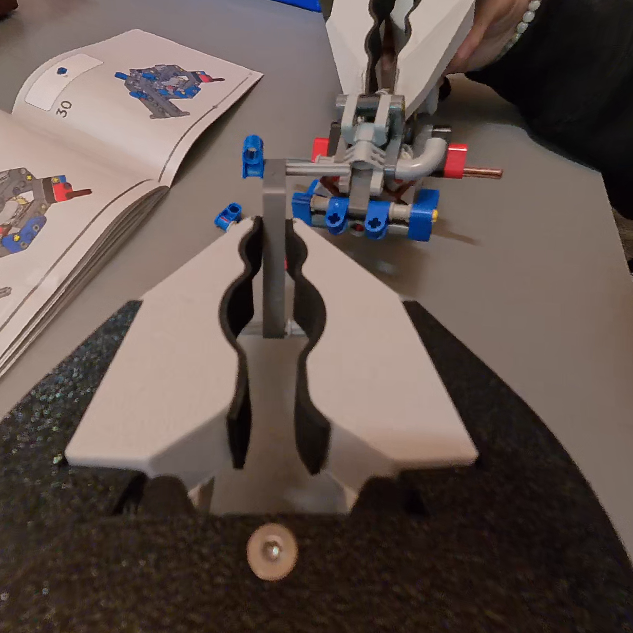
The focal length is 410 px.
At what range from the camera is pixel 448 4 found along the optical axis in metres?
0.16

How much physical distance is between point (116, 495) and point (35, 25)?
345mm

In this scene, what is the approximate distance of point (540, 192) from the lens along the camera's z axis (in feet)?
0.91

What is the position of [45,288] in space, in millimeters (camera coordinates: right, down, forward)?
(-113, -13, 160)

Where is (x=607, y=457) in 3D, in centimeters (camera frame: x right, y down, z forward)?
(12.1, 5.6, 19.8)

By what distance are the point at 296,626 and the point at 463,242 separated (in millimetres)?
223

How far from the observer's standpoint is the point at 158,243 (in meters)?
0.20

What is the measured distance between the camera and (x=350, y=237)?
22.4 centimetres

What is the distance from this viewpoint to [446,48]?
0.16 meters

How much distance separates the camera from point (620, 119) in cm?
28.2

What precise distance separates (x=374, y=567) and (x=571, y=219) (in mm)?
279

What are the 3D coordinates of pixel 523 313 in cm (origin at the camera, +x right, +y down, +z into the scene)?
(10.5, -0.5, 22.5)

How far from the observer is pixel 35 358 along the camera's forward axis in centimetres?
15.8

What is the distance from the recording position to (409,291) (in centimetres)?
21.5

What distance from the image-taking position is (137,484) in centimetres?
6.3
